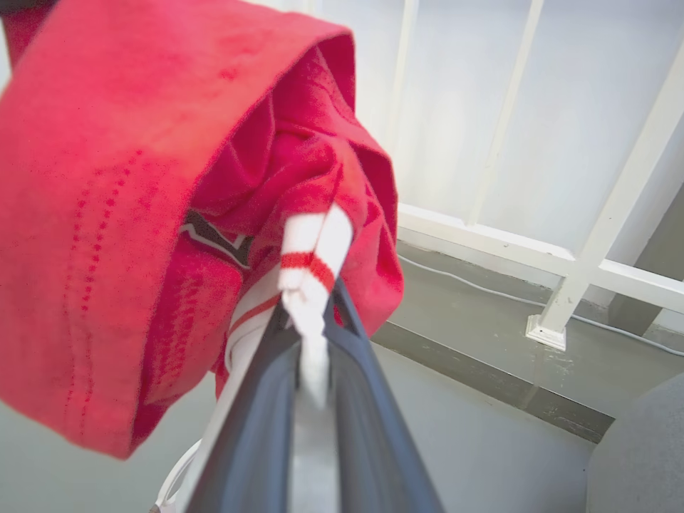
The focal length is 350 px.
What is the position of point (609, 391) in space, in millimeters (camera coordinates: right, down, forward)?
(467, 237, 653)

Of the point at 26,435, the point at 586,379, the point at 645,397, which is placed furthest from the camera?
the point at 586,379

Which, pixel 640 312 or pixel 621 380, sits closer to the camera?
pixel 621 380

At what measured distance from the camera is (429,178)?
0.977 metres

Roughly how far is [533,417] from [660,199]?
536mm

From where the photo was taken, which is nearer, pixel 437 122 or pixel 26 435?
pixel 26 435

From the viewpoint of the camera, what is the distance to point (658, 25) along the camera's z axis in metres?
0.653

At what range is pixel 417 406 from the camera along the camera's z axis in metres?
0.660

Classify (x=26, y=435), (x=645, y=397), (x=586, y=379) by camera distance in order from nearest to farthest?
(x=645, y=397), (x=26, y=435), (x=586, y=379)

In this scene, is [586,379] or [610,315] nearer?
[586,379]

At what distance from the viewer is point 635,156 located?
21.91 inches

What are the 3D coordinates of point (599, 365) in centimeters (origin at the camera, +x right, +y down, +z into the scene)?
(48.3, 20.6, 70.3)

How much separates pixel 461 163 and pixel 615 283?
431 mm

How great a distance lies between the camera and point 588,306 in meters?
0.893

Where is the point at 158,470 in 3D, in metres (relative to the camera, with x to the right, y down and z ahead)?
(-0.284, 0.334, 0.505)

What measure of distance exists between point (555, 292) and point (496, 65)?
50.0cm

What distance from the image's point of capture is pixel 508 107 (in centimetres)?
60.4

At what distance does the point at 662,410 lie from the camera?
0.408 m

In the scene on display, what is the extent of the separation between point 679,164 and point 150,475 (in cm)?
112.5

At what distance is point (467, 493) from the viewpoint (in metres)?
0.545

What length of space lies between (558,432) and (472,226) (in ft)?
1.298

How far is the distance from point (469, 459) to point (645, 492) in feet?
0.882

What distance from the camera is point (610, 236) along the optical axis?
61.9cm
